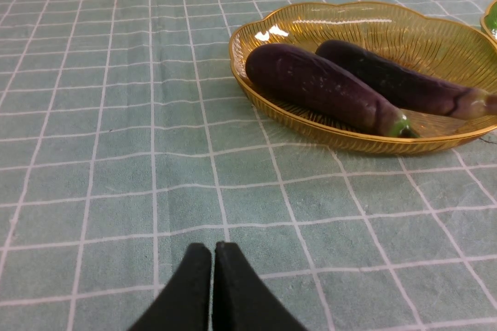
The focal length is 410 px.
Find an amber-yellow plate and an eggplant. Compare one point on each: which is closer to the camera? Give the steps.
Amber-yellow plate: at (440, 47), depth ~ 41.7 cm
Eggplant: at (299, 77), depth ~ 34.9 cm
Comparison: 34.9 < 41.7
Closer to the camera: eggplant
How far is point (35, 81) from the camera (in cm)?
41.8
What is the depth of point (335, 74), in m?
0.338
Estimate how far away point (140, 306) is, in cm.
23.2
